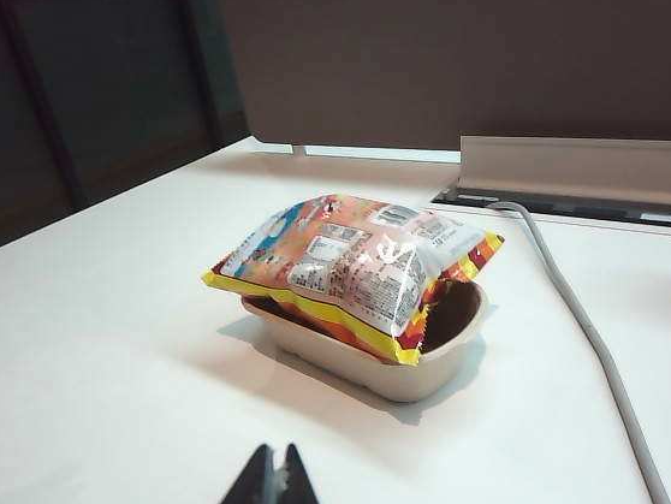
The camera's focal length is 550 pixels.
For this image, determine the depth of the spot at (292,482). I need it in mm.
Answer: I'd say 86 millimeters.
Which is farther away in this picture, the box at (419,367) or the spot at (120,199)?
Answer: The spot at (120,199) sits farther back.
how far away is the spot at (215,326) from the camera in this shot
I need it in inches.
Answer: Depth: 19.3 inches.
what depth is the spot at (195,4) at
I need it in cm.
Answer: Roughly 329.2 centimeters.
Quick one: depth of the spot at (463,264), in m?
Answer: Roughly 0.376 meters.
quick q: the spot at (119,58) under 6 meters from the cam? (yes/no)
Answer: yes
